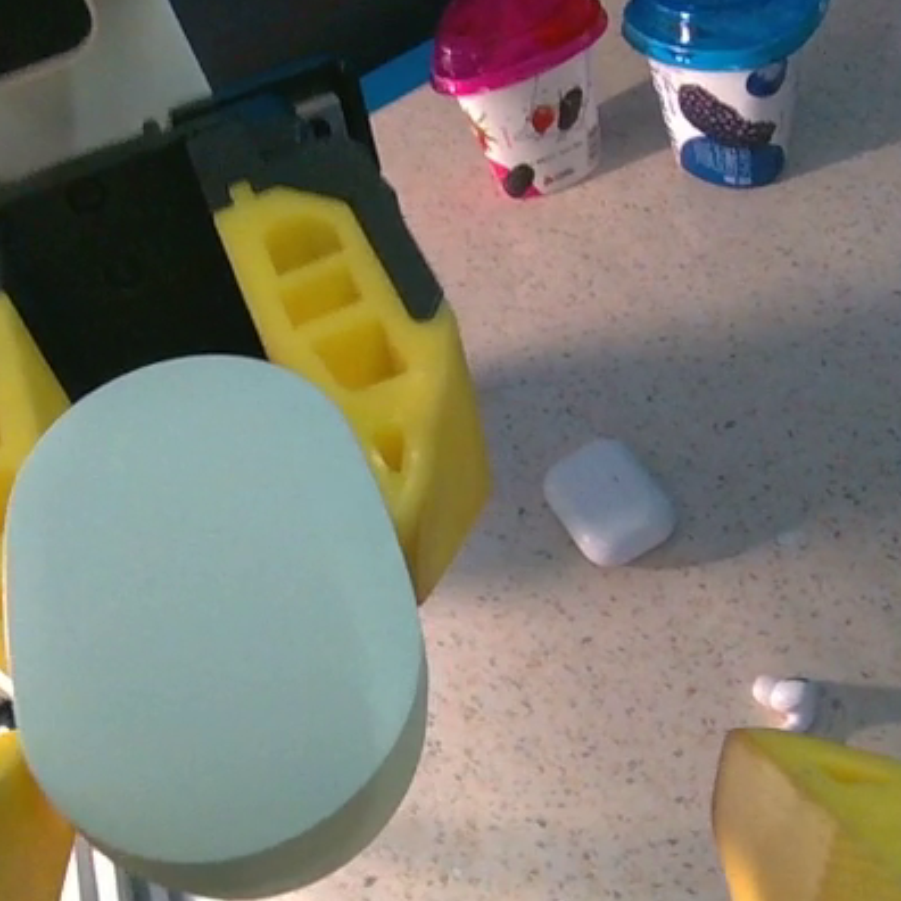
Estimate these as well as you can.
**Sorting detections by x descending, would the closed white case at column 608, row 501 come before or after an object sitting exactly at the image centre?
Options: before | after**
before

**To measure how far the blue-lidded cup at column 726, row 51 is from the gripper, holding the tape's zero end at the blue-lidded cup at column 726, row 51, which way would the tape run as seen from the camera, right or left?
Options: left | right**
left

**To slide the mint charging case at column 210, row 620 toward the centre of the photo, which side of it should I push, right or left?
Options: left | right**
left

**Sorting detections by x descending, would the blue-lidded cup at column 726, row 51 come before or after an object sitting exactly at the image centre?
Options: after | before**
before

